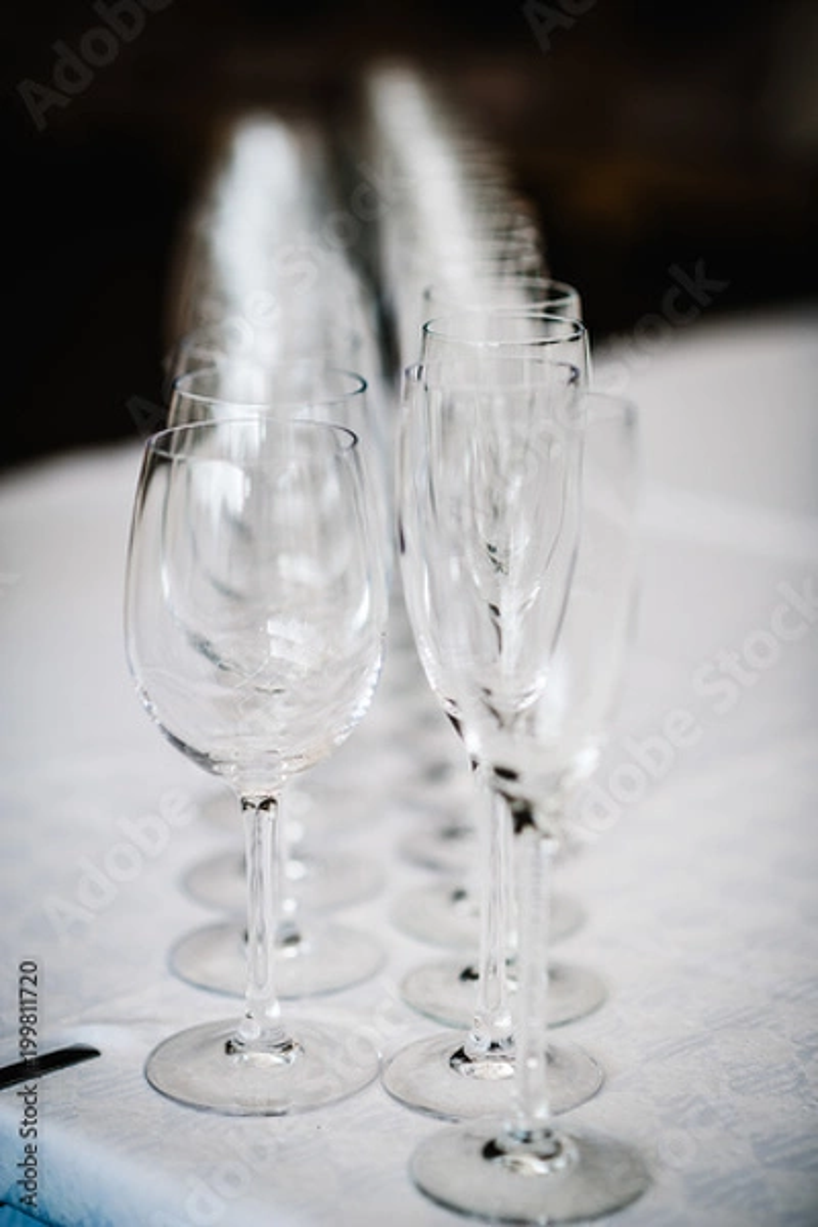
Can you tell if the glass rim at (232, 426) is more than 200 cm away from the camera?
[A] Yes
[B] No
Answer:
[B]
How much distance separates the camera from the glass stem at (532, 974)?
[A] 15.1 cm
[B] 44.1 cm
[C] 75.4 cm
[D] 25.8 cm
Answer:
[C]
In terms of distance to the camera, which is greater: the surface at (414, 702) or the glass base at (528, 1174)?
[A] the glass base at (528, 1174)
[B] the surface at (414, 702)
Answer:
[B]
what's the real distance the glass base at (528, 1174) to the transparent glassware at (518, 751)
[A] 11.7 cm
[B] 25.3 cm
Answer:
[A]
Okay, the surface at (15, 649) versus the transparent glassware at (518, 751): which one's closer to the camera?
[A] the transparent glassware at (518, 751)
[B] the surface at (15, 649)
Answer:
[A]
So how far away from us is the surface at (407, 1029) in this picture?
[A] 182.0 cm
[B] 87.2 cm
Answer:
[B]
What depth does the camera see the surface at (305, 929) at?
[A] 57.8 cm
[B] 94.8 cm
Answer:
[B]
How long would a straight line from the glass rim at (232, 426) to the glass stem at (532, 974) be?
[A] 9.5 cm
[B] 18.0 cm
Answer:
[B]
